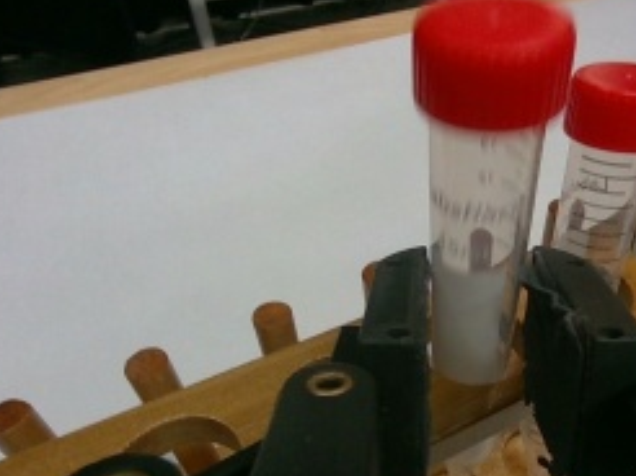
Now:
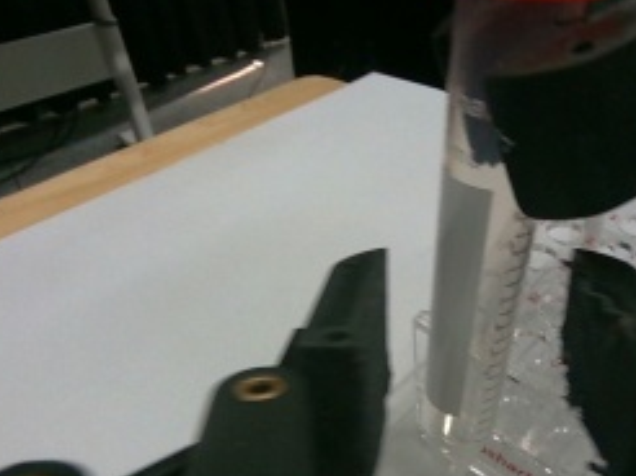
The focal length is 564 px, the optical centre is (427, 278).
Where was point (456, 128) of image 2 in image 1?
moved
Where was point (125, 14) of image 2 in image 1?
out of view
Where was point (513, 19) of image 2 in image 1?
moved
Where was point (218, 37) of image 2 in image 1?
out of view
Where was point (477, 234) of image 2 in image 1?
moved
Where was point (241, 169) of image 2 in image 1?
out of view
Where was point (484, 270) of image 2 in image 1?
moved
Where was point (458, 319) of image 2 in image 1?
moved
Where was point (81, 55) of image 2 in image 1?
out of view
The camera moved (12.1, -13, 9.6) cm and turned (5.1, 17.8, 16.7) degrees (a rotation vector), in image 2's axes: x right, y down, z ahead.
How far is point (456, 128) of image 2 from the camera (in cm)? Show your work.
In image 1: it moved, so can't triangulate
Depth by eye ≈ 8.2 cm
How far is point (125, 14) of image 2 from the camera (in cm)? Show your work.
In image 1: out of view, so can't triangulate
Depth by eye ≈ 196.6 cm
